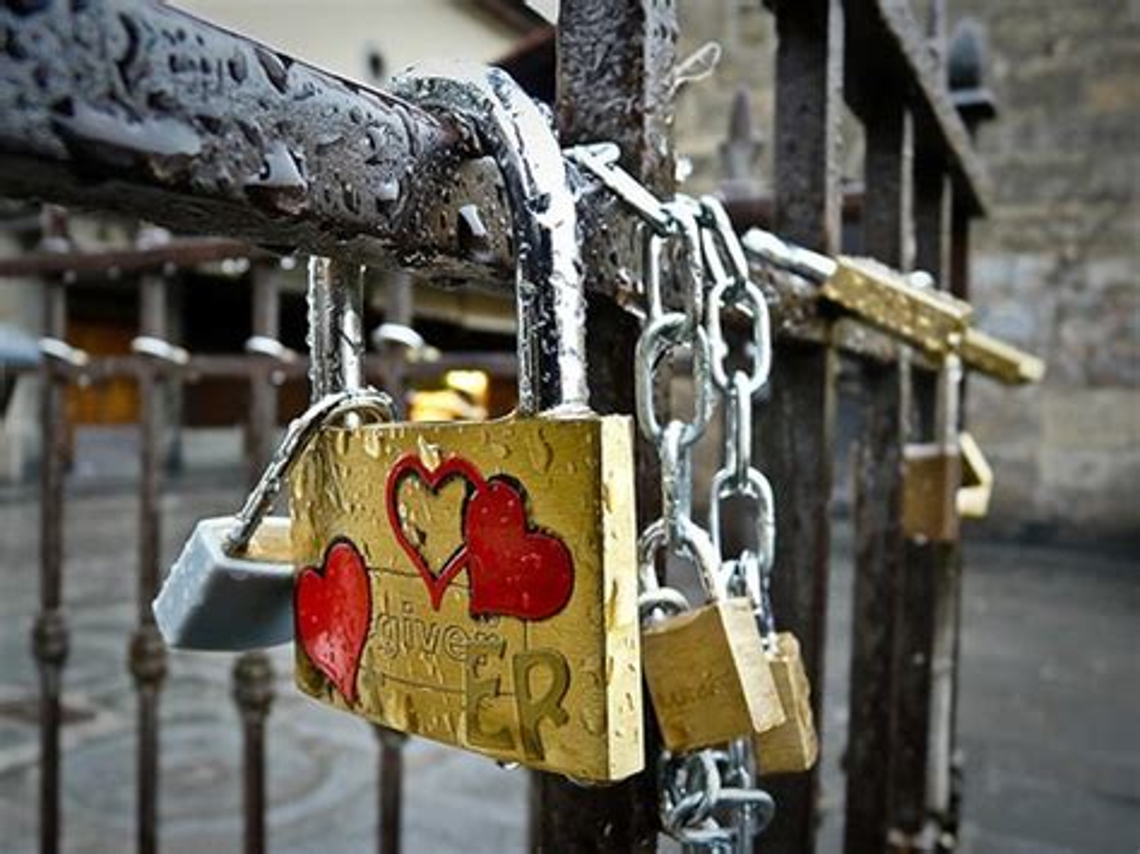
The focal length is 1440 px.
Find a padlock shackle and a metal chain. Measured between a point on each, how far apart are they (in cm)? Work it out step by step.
Padlock shackle: at (527, 220), depth ≈ 18.9 cm
Metal chain: at (739, 410), depth ≈ 22.1 cm
Gap across the image ≈ 4.0 cm
Depth gap = 22.1 − 18.9 = 3.2 cm
Total distance = √(gap across the image² + depth gap²) = √(4.0² + 3.2²) = 5.1 cm
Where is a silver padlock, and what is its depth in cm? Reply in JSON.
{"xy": [248, 554], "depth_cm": 22.7}
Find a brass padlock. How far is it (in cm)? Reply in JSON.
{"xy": [484, 525], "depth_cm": 19.0}
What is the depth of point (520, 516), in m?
0.187
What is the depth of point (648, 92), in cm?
22.7
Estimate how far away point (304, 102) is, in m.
0.173
